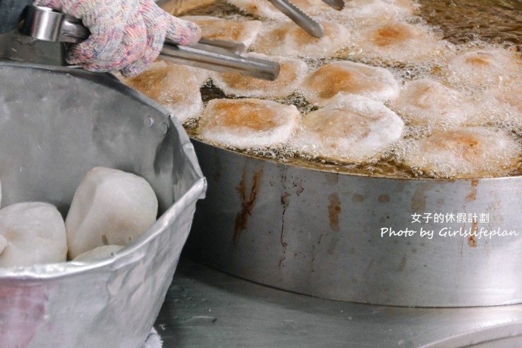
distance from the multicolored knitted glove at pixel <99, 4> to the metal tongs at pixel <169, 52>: 8.5 centimetres
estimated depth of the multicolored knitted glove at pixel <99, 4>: 84.7 centimetres
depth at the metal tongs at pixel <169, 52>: 90.1 centimetres
